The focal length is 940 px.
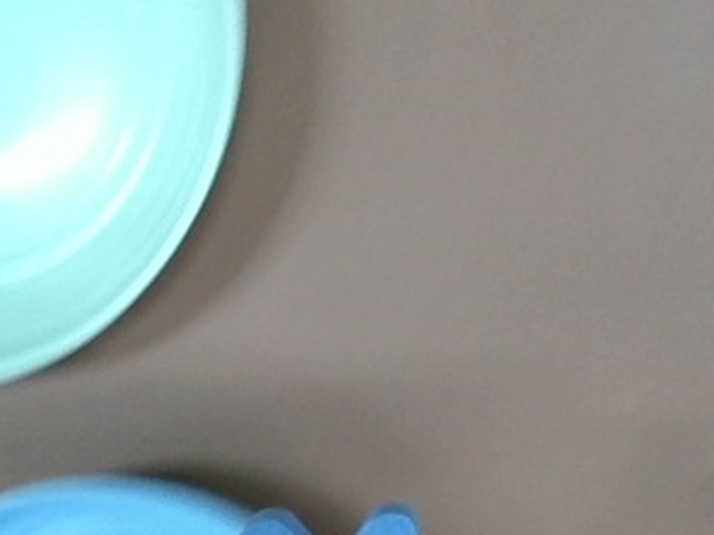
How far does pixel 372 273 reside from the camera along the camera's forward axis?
274mm

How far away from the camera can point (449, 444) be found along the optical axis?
271 mm

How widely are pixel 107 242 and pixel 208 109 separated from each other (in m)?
0.052

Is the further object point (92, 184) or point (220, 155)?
point (92, 184)

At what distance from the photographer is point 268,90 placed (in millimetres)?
278

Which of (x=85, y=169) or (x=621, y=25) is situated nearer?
(x=621, y=25)

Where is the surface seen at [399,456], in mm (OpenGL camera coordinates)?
(13, -56, -275)

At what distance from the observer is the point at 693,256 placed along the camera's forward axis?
254 millimetres

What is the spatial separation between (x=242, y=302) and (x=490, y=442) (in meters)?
0.085

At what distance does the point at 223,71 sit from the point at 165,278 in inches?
2.62

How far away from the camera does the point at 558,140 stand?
0.261 meters

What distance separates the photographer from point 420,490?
274mm

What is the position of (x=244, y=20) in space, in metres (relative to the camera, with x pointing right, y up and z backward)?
(-0.031, 0.069, -0.263)

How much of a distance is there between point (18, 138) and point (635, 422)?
0.670 feet

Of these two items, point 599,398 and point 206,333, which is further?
point 206,333

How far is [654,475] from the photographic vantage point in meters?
0.259

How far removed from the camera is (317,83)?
0.275m

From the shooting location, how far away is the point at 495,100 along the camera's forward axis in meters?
0.264

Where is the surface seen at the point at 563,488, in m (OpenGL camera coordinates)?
(0.059, -0.064, -0.264)

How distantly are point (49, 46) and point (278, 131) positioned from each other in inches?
2.99

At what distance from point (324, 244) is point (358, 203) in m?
0.016
